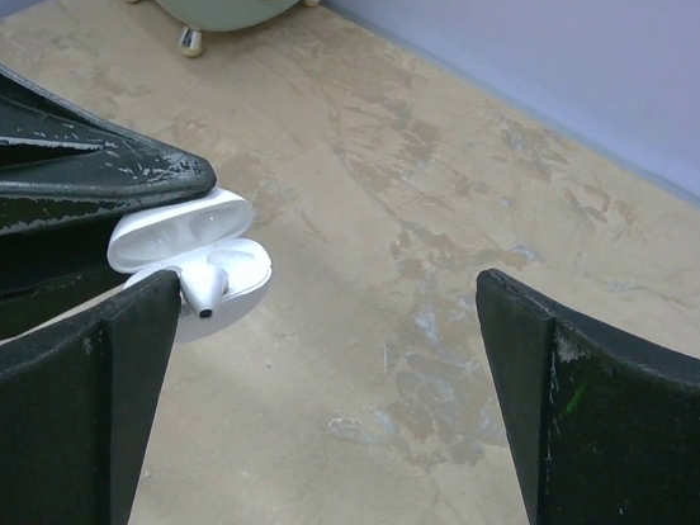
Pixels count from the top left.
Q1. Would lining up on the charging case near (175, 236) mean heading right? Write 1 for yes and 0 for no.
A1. 0

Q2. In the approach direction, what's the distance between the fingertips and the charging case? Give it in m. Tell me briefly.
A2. It's 0.014 m.

